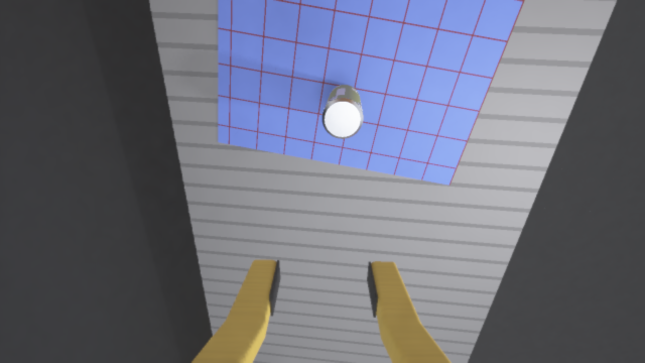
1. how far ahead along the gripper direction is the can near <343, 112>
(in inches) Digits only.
10.9
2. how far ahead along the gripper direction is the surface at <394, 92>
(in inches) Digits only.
16.0
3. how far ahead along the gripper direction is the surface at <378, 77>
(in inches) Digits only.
16.0
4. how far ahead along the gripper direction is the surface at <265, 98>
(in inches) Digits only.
16.6
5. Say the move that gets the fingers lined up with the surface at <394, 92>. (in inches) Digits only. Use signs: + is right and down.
[4.4, -0.6]
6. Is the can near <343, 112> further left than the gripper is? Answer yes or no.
No.
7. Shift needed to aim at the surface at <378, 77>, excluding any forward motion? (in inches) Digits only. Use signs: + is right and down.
[3.3, -1.5]
